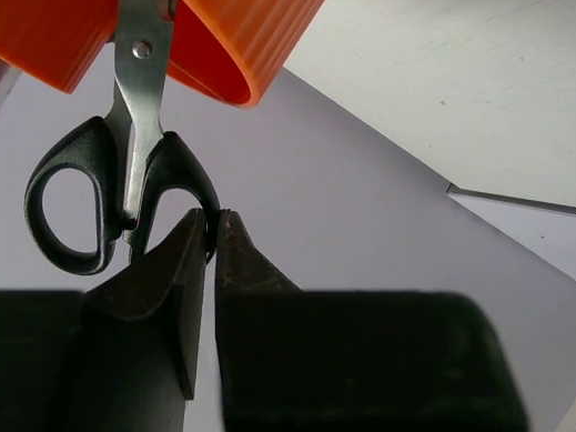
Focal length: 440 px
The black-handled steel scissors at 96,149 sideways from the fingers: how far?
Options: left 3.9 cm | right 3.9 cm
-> left 3.9 cm
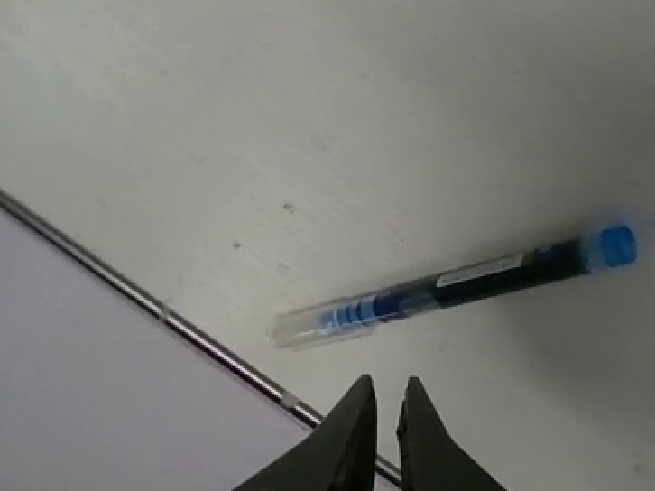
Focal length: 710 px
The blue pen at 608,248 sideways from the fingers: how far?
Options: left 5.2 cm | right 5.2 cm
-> right 5.2 cm
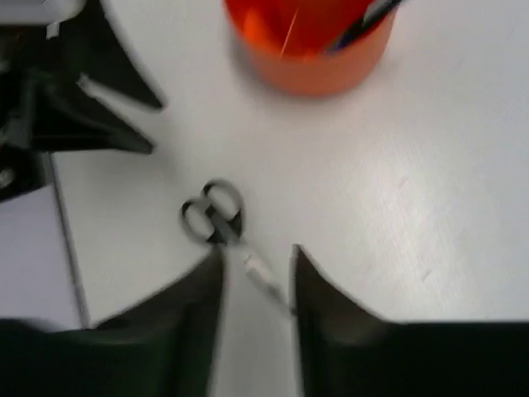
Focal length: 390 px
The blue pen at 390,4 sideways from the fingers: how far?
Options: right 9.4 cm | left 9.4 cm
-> right 9.4 cm
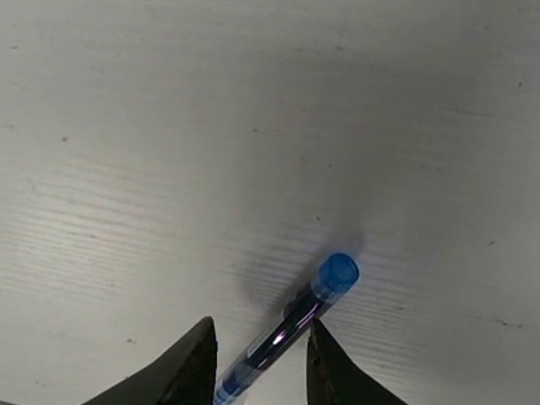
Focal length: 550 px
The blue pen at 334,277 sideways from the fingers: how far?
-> Right 1.9 cm
